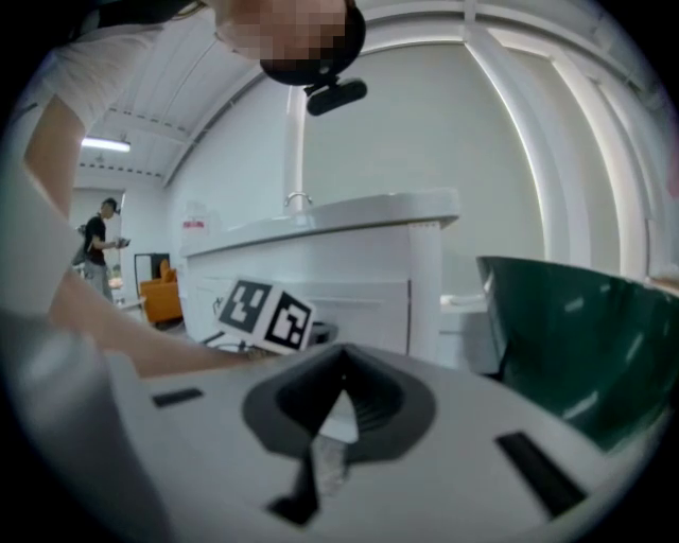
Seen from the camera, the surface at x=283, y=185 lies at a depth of 0.921 meters.
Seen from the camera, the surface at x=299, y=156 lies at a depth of 1.042 meters.
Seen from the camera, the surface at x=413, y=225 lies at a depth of 0.239 meters.
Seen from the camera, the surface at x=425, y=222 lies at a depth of 0.234 meters.
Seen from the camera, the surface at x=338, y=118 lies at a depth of 0.915 meters.
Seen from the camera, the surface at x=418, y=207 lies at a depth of 0.231 meters.
